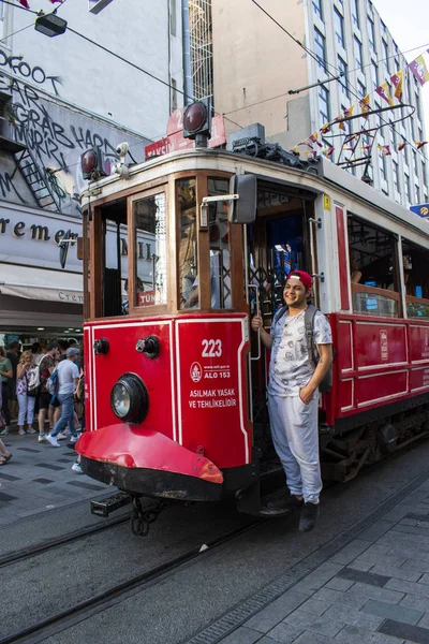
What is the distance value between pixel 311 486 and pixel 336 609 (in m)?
0.98

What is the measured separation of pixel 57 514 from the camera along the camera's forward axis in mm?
5141

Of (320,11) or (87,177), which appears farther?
(320,11)

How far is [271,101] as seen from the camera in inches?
936

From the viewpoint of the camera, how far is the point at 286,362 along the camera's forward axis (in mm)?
4145

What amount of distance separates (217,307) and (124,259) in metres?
1.13

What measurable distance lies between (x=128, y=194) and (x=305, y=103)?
20458 mm

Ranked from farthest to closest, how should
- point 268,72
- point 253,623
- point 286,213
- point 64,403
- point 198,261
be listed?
point 268,72
point 64,403
point 286,213
point 198,261
point 253,623

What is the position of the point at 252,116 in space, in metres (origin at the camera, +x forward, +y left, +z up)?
(24.75, -1.82, 9.82)

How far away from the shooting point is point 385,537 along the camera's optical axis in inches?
166

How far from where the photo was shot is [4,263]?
10195mm

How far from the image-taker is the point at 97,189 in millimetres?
4559

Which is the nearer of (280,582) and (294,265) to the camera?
(280,582)

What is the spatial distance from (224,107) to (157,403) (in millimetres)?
25139

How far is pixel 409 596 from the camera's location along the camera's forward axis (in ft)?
10.6

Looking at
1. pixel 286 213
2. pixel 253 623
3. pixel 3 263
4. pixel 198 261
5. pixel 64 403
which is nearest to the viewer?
pixel 253 623

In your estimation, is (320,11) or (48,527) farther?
(320,11)

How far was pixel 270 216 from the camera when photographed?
5.71m

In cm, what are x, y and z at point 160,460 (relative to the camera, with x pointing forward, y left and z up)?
(358, 37, -96)

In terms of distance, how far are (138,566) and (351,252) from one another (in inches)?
139

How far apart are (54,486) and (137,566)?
2885 mm

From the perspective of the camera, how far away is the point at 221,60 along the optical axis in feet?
85.8

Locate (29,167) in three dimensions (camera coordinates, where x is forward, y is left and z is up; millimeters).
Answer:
(11148, 3984, 3314)
